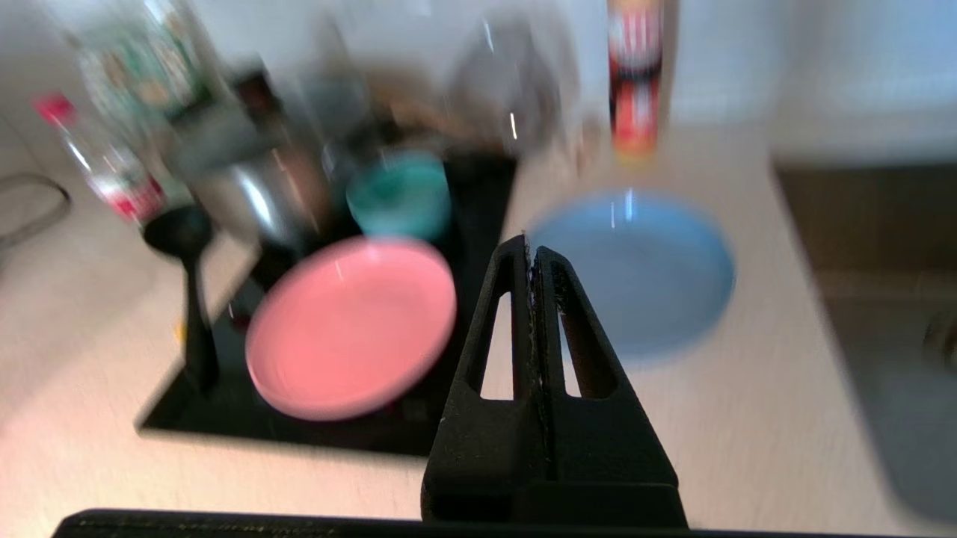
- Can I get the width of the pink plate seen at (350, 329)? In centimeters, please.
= 20.1
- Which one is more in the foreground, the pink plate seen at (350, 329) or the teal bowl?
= pink plate
